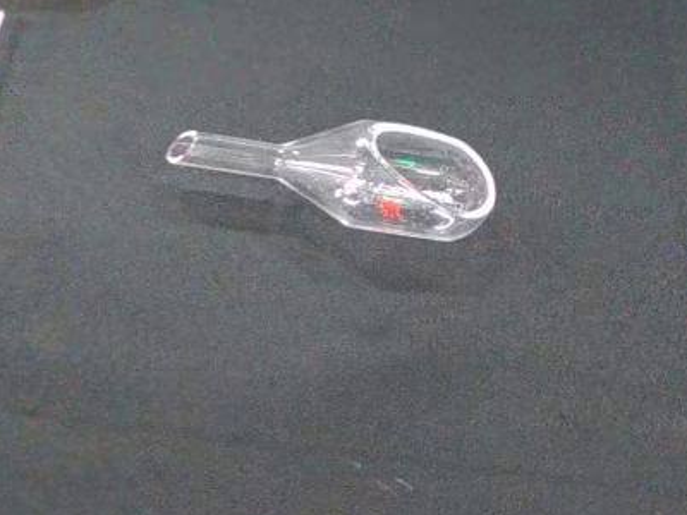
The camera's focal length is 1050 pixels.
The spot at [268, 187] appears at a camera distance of 35.6 centimeters.
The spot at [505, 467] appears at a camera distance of 30.8 centimeters.
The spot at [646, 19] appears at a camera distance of 44.1 centimeters.
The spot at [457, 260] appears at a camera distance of 35.1 centimeters.
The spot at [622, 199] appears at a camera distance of 38.0 centimeters.
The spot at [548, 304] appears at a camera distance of 34.6 centimeters.
